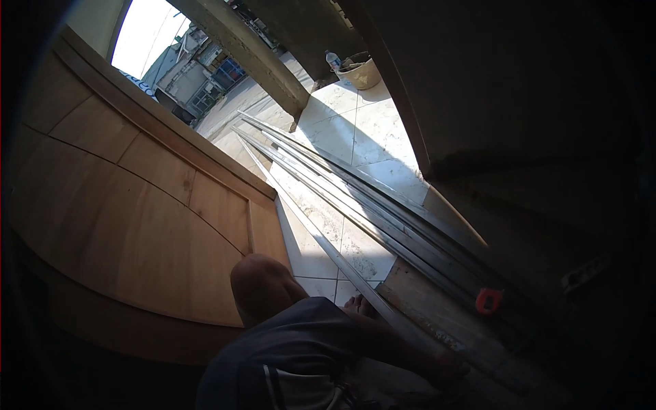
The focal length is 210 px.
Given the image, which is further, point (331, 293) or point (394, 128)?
point (394, 128)

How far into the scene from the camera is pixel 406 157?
0.83 metres

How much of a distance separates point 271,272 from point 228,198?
0.51m

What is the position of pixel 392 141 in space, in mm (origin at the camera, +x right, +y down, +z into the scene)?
(296, -306, 938)

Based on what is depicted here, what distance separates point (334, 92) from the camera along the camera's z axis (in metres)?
1.47

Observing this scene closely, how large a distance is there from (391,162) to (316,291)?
0.62 m

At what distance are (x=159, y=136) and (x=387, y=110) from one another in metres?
1.12

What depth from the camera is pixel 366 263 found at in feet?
2.37

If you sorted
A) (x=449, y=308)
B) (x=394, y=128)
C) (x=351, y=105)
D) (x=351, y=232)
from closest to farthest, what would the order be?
1. (x=449, y=308)
2. (x=351, y=232)
3. (x=394, y=128)
4. (x=351, y=105)

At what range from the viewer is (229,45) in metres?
1.05

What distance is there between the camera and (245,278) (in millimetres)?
384

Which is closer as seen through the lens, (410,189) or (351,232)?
(410,189)

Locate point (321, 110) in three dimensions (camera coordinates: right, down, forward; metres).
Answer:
(-0.067, -0.696, 1.423)

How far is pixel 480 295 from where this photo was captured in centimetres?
41.7

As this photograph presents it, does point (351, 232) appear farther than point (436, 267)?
Yes

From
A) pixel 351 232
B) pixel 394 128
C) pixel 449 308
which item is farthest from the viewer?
pixel 394 128

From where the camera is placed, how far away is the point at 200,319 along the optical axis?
38.0 cm

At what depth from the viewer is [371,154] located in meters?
0.97

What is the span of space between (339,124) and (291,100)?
0.58m

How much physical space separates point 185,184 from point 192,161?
13.9 centimetres

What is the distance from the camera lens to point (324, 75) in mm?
1882

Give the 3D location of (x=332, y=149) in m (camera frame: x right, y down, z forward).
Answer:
(0.009, -0.315, 1.144)

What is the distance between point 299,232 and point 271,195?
0.31 meters
